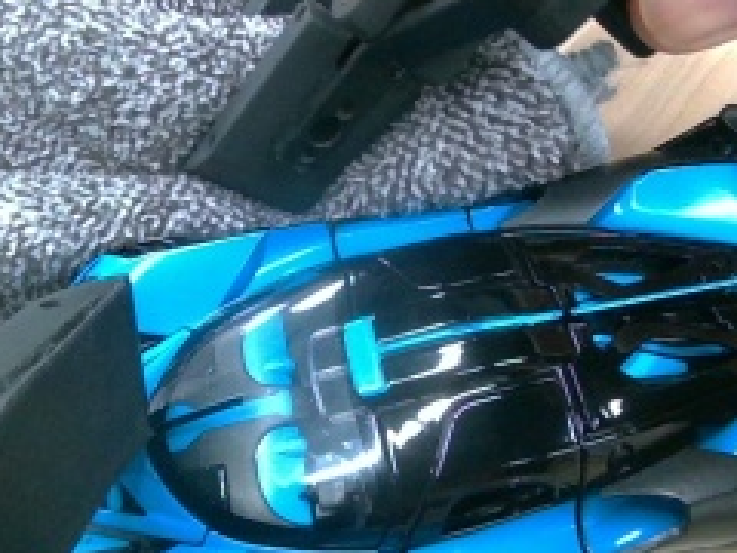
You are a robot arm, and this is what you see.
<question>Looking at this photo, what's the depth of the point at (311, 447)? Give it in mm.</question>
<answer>92 millimeters</answer>
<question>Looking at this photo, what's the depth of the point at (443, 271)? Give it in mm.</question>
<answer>101 millimeters</answer>
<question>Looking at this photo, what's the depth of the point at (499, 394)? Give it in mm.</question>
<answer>90 millimeters</answer>
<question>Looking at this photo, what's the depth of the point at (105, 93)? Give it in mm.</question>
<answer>114 millimeters</answer>
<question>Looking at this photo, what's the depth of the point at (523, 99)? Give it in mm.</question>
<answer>107 millimeters</answer>
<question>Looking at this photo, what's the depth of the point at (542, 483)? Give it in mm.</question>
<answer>88 millimeters</answer>
